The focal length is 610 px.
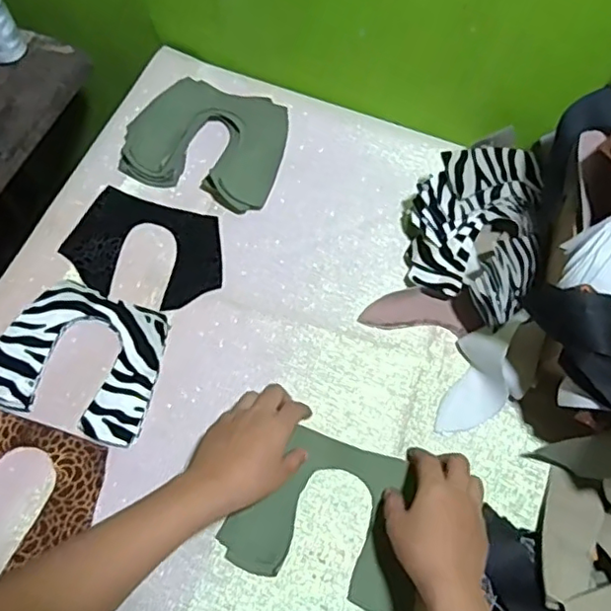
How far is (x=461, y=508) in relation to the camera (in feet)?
1.563

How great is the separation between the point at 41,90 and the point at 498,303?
22.44 inches

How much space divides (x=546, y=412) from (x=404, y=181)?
28.5 centimetres

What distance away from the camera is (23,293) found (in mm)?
596

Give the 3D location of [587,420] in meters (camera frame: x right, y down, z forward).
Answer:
(0.220, 0.089, 0.471)

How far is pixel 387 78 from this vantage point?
668 mm

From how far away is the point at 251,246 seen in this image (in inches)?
25.35

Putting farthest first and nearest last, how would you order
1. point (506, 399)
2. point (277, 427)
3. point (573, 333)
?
point (506, 399) → point (277, 427) → point (573, 333)

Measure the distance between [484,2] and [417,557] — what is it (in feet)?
1.559

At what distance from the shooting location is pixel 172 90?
68.4 cm

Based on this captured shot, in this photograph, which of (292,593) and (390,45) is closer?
(292,593)

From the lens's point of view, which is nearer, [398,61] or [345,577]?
[345,577]

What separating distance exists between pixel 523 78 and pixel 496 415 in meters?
0.335

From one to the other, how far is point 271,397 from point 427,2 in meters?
0.394

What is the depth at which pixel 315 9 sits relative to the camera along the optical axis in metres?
0.628

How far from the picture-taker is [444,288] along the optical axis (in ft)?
1.954

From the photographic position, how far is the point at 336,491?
1.787 feet

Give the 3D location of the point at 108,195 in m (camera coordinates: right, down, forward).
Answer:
(-0.208, -0.116, 0.647)

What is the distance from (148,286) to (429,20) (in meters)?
0.381

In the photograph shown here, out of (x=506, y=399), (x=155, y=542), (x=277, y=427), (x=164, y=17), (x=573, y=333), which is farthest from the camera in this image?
(x=164, y=17)

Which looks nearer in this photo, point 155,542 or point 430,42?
point 155,542

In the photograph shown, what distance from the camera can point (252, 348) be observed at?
59.7 cm

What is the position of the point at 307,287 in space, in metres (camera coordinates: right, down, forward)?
(0.002, -0.018, 0.626)
